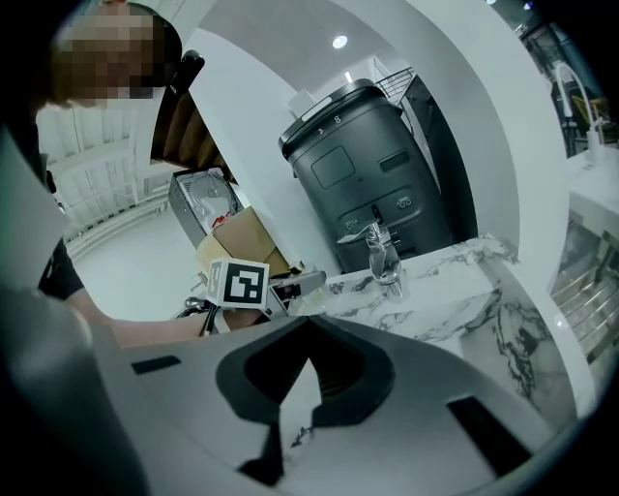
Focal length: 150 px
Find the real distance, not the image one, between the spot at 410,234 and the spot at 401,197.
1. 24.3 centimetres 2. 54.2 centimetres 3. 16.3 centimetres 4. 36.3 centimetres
3
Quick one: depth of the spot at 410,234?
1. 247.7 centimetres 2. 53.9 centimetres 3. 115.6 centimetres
2
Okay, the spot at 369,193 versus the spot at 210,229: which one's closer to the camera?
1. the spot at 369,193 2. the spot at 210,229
1
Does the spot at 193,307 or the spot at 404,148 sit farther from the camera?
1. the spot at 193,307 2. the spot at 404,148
1
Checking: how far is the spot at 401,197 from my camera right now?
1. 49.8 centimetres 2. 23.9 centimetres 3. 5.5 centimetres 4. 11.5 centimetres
1
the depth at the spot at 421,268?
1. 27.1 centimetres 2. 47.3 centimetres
1
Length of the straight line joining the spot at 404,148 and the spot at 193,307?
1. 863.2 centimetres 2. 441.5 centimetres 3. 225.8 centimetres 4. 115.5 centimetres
4
